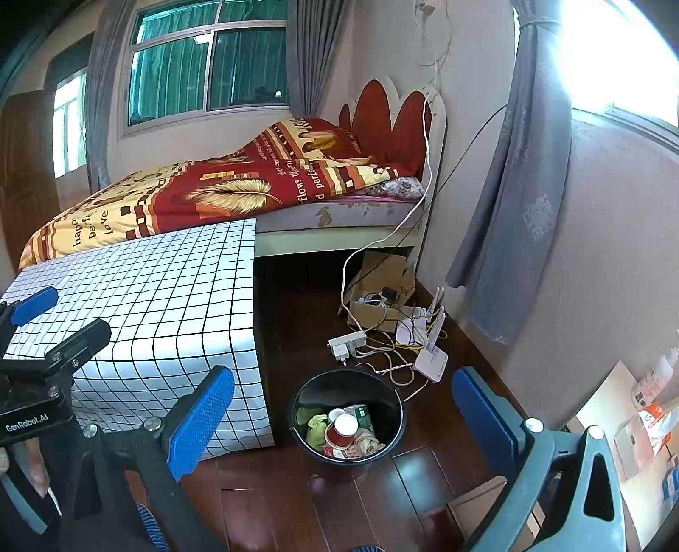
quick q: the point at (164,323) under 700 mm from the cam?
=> yes
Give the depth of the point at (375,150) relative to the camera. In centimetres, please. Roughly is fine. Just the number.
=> 131
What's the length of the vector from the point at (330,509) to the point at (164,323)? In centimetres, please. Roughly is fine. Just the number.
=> 57
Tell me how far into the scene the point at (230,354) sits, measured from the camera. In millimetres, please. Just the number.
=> 374
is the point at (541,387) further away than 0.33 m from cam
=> yes
